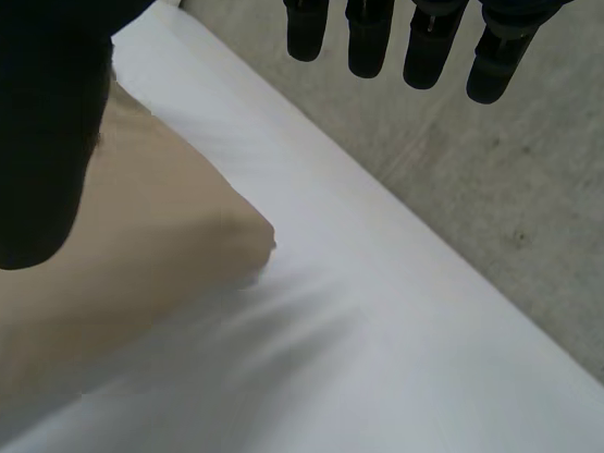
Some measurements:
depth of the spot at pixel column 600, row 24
Roughly 53.0 cm.
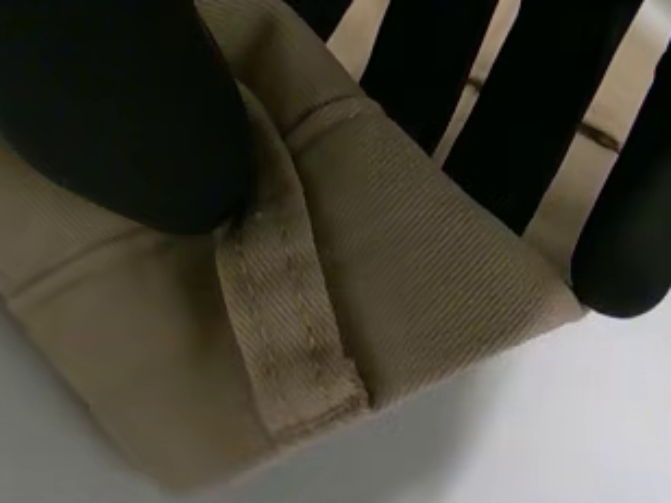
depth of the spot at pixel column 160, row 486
Roughly 13.9 cm.
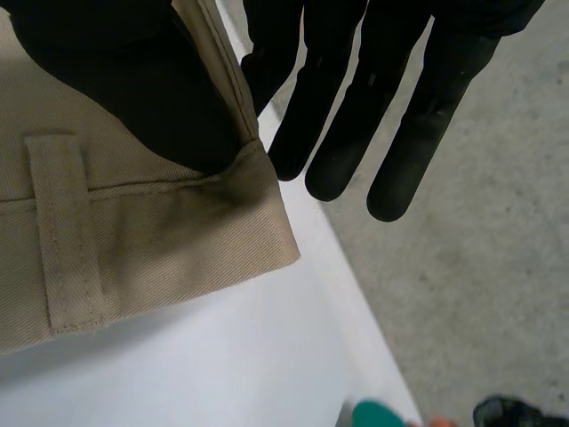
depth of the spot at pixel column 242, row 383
Roughly 25.6 cm.
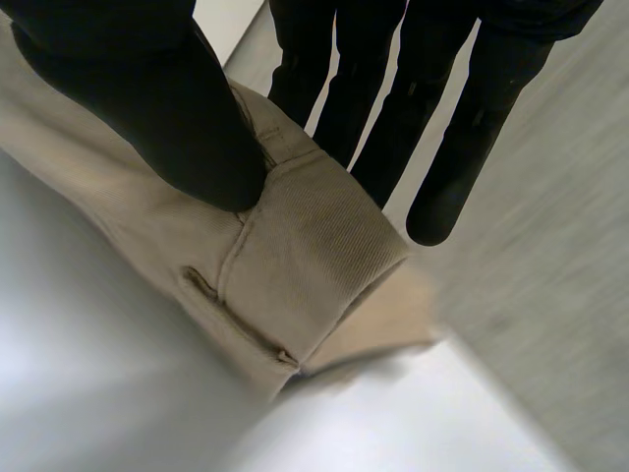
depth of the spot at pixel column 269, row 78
Roughly 83.7 cm.
